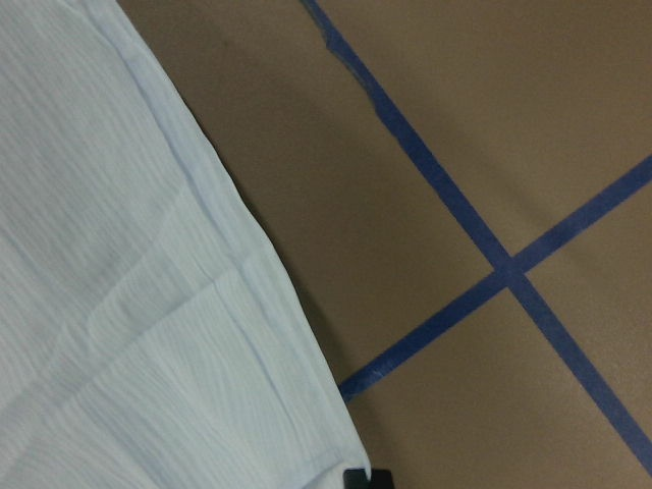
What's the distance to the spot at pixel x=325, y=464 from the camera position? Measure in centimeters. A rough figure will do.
19 centimeters.
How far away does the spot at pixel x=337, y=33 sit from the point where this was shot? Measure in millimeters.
233 millimeters.
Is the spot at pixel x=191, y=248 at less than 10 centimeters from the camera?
No.
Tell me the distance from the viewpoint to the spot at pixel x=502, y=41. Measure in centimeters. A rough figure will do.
23 centimeters.
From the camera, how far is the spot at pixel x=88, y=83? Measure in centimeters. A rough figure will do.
24 centimeters.
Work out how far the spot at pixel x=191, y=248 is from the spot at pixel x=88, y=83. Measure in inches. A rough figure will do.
4 inches.
